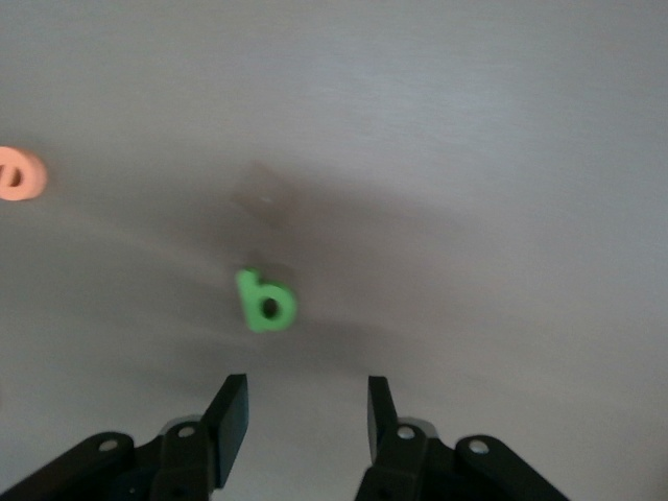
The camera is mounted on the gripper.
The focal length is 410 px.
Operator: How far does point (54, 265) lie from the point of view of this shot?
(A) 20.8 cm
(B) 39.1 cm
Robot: A
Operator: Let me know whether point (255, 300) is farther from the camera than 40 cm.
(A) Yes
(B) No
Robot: B
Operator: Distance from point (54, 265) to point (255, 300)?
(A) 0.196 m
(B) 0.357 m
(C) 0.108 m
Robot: C
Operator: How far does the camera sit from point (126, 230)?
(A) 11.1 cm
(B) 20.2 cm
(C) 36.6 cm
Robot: B
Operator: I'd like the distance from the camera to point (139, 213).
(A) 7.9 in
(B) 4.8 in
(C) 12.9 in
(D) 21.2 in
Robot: A
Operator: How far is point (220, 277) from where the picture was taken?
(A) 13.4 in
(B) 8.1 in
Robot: B
